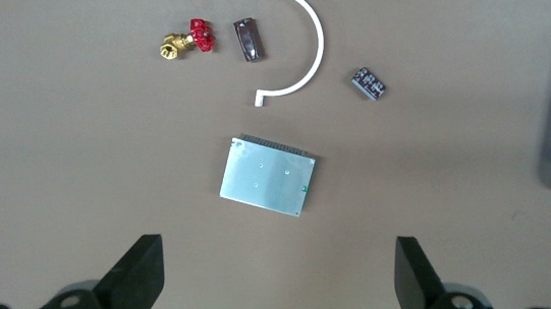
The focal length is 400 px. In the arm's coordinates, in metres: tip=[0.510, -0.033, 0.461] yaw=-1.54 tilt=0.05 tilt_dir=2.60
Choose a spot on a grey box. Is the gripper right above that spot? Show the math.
Grey box: at (267, 175)
Going straight down, the gripper lands at: (305, 109)
Gap right in the image ≈ -0.060 m
Gap up in the image ≈ -0.097 m
Image right, in the arm's axes = (cos(yaw), sin(yaw)) = (cos(-1.54), sin(-1.54)) = (0.031, -1.000)
Image up, in the arm's axes = (-sin(yaw), cos(yaw)) = (1.000, 0.031)
Move = gap right × image right + gap up × image up = -0.060 × (0.031, -1.000) + (-0.097) × (1.000, 0.031) = (-0.099, 0.057) m
Target = tip + move = (0.510, -0.033) + (-0.099, 0.057) = (0.411, 0.024) m
Length of the move = √((-0.099)² + 0.057²) = 0.114 m
Lined up (within 0.02 m)? 0.114 ≥ 0.02, so no
